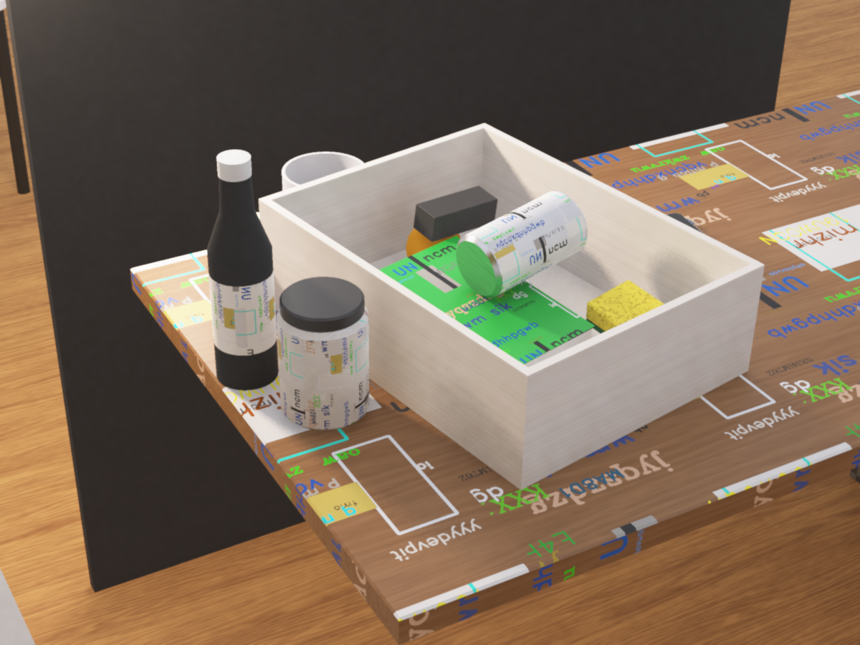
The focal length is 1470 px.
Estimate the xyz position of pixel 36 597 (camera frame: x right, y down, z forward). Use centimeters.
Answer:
(-59.5, 41.6, 222.4)

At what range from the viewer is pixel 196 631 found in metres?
2.17

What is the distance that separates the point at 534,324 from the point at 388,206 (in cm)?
26.3

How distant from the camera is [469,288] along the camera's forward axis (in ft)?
4.74

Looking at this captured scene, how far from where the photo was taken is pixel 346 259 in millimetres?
1379

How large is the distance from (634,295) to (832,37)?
3.07 m

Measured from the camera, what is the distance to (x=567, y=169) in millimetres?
1540

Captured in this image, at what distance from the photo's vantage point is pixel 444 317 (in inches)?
50.76

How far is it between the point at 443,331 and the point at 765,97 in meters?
1.33

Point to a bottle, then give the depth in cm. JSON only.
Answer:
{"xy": [241, 282], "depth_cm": 133.8}

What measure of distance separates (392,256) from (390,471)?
376mm

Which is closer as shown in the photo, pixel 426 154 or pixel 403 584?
pixel 403 584

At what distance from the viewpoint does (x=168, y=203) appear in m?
1.97

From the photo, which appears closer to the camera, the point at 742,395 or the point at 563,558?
the point at 563,558

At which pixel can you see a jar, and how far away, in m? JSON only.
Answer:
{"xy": [323, 353], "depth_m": 1.296}

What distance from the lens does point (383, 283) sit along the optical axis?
1342 mm

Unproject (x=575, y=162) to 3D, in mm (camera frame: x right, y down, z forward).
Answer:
(182, -200, 1831)

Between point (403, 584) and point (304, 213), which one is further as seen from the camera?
point (304, 213)

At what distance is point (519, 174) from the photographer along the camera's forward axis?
1603mm
